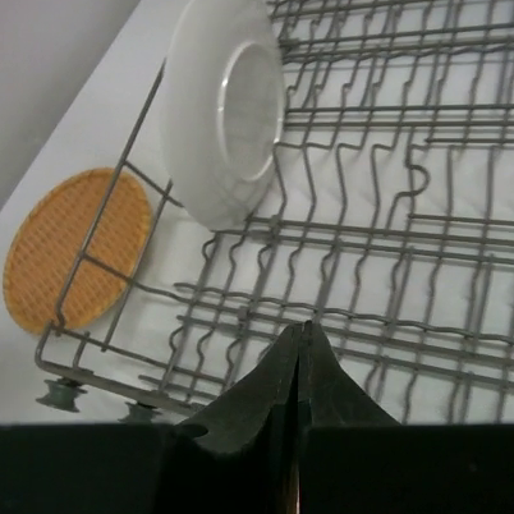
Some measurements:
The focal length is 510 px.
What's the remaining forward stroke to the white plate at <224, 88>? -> Roughly 9 inches
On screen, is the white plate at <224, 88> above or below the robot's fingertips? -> Above
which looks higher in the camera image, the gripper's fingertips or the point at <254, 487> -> The gripper's fingertips
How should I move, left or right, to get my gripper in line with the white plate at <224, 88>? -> Left
